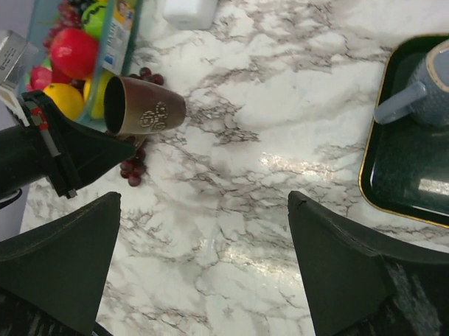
Query: How far is the tray at pixel (397, 182) from the end effector fingertips? Answer in a sentence.
Result: The tray at pixel (397, 182) is located 25.0 centimetres from the end effector's fingertips.
Query: How far does the camera sit from the mug at pixel (142, 115)? Answer in a sentence.
Result: Along the camera's viewing axis, the mug at pixel (142, 115) is 31.3 centimetres out.
Query: How far left or right should I steer the arm to line up with the mug at pixel (142, 115)? Answer in a sentence.
Result: I need to move sideways to line up with the mug at pixel (142, 115), and the move is 7.1 centimetres left.
